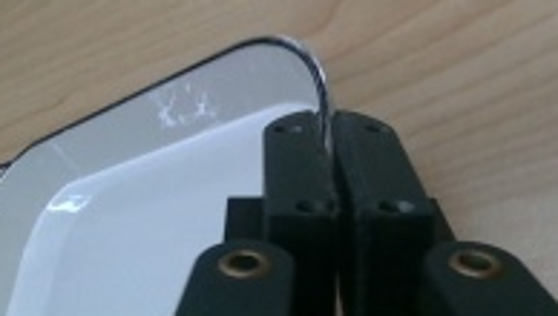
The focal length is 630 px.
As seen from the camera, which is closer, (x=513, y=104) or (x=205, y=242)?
(x=513, y=104)

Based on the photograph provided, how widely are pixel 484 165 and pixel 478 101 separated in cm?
1.8

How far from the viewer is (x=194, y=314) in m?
0.06

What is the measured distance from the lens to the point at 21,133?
275 mm

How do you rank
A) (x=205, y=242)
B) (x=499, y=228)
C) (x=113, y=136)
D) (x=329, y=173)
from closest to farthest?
(x=329, y=173)
(x=499, y=228)
(x=205, y=242)
(x=113, y=136)

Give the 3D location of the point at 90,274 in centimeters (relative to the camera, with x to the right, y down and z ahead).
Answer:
(-6.0, 3.7, 20.2)

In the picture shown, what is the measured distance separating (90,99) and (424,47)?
0.14 m

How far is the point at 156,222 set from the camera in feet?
0.64

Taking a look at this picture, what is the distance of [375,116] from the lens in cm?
17.8

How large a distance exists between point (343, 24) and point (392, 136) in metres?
0.11

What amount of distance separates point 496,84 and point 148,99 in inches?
4.15

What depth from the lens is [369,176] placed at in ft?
0.28

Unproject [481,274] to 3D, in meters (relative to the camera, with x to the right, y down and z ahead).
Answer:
(0.023, 0.013, 0.070)

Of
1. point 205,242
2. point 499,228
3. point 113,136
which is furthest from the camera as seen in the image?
point 113,136

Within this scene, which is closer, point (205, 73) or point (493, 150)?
point (493, 150)

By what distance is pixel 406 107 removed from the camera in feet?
0.57

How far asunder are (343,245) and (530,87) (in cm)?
9.5

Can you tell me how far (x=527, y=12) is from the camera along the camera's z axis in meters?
0.17

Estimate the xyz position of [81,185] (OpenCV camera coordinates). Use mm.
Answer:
(-70, 10, 224)

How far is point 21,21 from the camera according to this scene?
324mm

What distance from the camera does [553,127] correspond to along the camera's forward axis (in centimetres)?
14.9

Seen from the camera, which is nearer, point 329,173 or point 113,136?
point 329,173

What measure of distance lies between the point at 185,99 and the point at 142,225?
42mm
